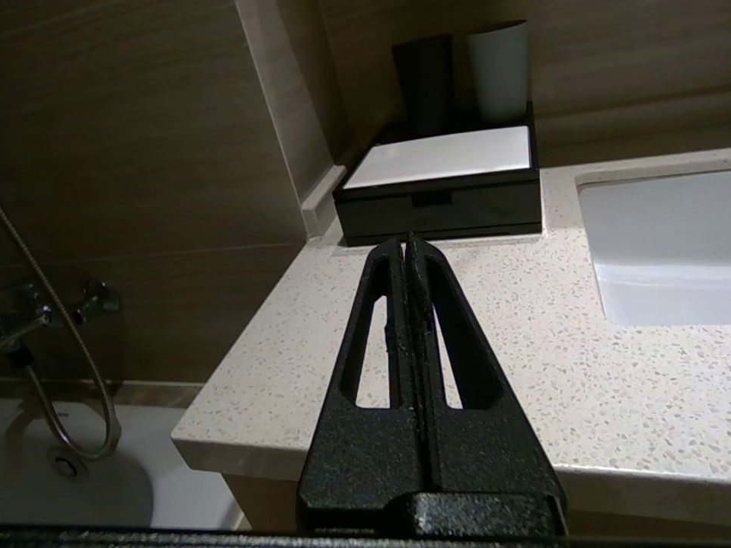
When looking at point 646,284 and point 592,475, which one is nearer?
point 592,475

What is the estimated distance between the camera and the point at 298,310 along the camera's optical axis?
1.574 feet

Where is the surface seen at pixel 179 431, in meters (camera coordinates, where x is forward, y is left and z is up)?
(0.379, 0.143, -0.121)

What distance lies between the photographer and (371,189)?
521 mm

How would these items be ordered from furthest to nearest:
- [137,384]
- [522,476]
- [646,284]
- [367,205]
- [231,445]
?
[137,384]
[646,284]
[367,205]
[231,445]
[522,476]

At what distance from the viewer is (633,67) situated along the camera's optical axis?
623 millimetres

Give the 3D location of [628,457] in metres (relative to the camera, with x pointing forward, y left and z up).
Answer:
(0.276, -0.148, -0.103)

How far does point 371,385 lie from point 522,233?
0.241 m

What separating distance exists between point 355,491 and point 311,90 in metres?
0.630

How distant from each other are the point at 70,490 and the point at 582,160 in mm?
909

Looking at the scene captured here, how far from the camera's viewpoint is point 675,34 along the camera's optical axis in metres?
0.593

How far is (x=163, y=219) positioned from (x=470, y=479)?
25.64 inches

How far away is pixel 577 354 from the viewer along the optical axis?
35.0 centimetres

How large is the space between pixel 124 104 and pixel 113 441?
1.568 ft

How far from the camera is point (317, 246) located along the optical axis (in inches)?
22.96

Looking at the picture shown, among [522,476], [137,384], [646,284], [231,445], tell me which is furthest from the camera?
[137,384]

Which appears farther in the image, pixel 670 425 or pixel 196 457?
pixel 196 457

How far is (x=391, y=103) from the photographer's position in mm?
733

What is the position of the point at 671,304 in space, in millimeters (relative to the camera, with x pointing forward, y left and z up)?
(571, -355, -36)

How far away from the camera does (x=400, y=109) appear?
735 mm

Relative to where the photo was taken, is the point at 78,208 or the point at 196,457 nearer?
the point at 196,457

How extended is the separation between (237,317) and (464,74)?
18.00 inches

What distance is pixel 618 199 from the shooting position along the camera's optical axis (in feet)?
1.958
